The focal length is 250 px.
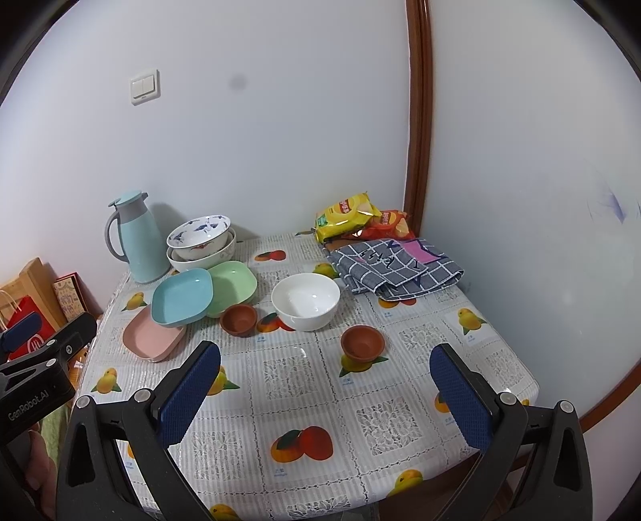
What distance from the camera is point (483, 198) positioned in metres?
0.515

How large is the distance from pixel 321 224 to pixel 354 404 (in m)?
0.467

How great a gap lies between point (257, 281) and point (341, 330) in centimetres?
23.4

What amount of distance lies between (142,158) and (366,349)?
2.431 feet

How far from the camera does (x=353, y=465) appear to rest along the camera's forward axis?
24.5 centimetres

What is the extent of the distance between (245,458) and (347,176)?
743 mm

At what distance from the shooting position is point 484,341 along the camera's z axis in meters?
0.386

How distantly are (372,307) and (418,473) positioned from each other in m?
0.326

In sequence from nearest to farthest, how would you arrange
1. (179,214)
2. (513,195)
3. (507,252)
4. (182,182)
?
1. (513,195)
2. (507,252)
3. (182,182)
4. (179,214)

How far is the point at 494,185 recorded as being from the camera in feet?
1.530

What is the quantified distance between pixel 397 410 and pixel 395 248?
381 millimetres

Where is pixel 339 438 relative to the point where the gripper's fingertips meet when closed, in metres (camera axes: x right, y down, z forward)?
(0.018, 0.186, 0.151)

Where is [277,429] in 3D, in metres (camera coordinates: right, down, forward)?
(-0.067, 0.217, 0.290)

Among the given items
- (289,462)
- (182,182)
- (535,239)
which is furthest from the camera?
(182,182)

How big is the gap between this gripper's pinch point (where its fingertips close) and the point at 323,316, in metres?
0.271

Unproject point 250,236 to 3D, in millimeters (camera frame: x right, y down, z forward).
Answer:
(-233, -113, 735)

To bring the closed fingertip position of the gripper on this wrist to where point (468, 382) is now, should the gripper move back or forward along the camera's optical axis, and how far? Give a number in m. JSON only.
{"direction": "back", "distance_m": 0.054}

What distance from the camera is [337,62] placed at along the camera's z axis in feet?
1.649

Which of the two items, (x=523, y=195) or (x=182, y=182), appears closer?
(x=523, y=195)

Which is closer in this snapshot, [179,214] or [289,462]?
[289,462]

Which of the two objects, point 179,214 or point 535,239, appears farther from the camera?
point 179,214

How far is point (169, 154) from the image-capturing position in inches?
20.50

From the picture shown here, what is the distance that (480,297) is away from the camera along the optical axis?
59.2cm

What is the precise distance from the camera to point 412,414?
301 mm

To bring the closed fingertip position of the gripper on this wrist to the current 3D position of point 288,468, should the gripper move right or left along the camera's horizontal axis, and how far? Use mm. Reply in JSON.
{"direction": "left", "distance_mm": 49}

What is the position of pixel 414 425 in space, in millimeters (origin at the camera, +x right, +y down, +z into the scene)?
(127, 216, 287)

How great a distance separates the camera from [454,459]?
0.757 ft
